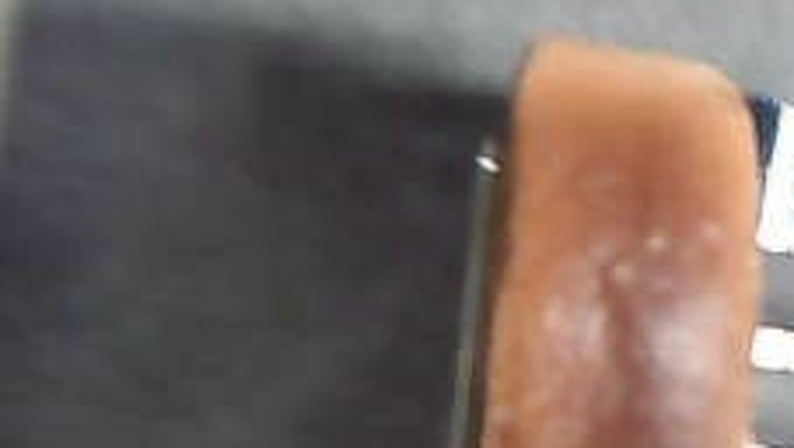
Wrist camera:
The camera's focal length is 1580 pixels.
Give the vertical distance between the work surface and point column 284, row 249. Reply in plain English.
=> Its height is 0.0 cm.
